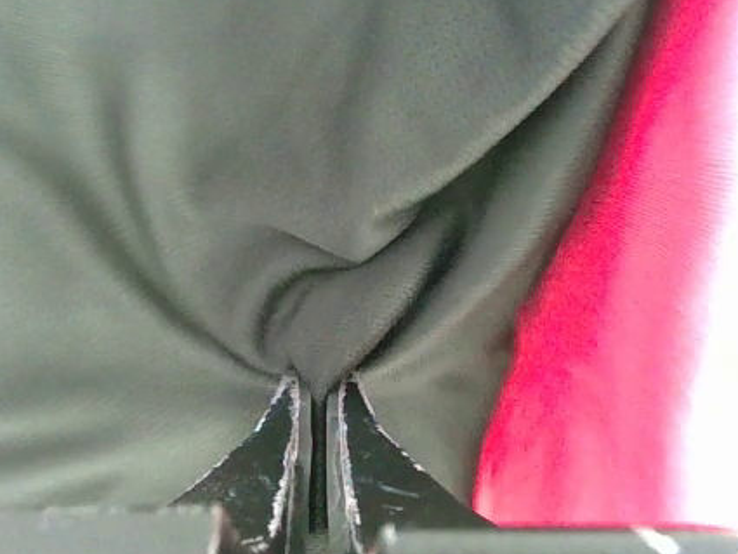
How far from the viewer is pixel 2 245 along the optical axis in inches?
6.29

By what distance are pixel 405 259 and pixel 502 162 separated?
2.7cm

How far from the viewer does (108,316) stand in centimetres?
16.0

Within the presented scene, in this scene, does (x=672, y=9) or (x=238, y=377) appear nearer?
(x=672, y=9)

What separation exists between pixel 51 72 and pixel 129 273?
0.159ft

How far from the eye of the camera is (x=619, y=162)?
0.122 m

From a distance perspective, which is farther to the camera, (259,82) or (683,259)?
(259,82)

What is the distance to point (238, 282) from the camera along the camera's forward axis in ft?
0.510

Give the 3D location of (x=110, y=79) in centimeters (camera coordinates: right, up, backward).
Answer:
(-5.8, 4.4, -15.0)

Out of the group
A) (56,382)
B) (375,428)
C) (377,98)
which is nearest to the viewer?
(375,428)

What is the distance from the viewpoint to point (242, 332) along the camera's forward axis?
0.156 meters

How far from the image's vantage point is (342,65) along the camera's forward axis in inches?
5.61

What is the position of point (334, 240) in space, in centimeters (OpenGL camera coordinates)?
(-0.8, 0.8, -14.7)

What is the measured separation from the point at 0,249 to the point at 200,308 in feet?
0.170

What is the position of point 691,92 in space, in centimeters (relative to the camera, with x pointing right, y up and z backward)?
(5.0, 2.8, -10.8)

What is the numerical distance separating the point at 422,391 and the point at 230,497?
79 mm

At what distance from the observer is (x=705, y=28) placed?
0.105 metres

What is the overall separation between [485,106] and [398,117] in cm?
1.9

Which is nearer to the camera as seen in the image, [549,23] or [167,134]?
[549,23]

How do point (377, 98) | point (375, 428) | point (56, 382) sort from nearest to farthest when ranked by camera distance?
point (375, 428) < point (377, 98) < point (56, 382)

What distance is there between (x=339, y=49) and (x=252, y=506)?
0.099 metres

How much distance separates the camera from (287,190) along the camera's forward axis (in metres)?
0.151

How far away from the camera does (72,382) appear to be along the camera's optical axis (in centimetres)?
16.3
